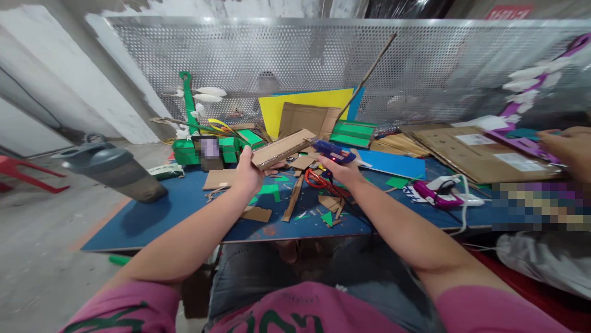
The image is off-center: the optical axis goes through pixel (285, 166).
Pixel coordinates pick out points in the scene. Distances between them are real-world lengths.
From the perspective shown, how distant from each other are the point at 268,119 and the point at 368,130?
41.3 cm

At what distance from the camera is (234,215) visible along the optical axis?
0.30 m

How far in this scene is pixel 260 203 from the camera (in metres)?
0.39

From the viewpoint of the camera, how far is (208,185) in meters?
0.45

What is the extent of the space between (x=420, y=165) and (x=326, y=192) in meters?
0.39

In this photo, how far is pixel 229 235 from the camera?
1.071 feet

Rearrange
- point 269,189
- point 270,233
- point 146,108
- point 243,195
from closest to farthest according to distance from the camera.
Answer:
point 243,195 < point 270,233 < point 269,189 < point 146,108

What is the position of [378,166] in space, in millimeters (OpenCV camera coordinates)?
(326, 0, 507)

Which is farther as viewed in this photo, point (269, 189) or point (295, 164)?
point (295, 164)

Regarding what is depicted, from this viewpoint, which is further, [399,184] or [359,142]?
[359,142]

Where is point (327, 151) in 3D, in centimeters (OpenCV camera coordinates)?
(9.1, -4.5, 31.4)

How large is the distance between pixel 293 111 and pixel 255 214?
542 millimetres

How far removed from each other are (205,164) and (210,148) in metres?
0.08

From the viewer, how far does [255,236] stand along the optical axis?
323mm

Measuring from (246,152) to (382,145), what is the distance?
62.0 centimetres

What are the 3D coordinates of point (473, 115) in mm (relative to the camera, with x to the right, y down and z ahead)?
(938, -338, 726)

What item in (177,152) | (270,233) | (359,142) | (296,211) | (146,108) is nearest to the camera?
(270,233)

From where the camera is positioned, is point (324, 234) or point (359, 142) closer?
point (324, 234)

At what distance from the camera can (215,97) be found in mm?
509

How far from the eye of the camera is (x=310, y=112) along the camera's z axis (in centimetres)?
60.9

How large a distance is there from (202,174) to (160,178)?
123 mm

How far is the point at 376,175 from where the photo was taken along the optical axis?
496mm

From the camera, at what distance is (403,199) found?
41.1 centimetres
